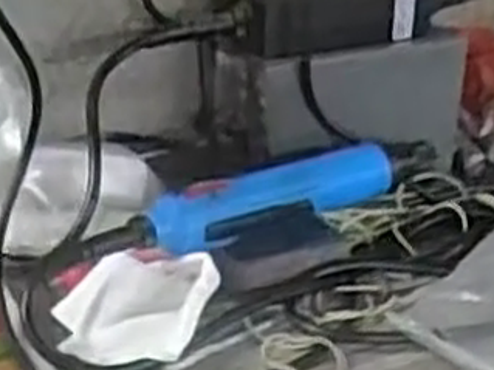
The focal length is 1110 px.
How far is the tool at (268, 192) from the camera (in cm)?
64.0
